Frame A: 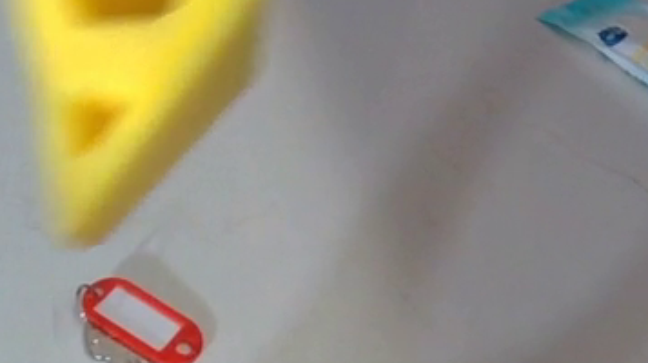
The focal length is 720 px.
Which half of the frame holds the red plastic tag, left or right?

left

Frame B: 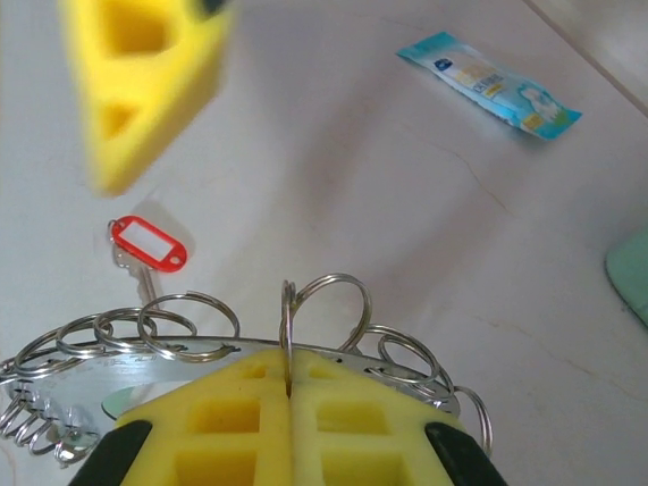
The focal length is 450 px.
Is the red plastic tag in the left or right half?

left

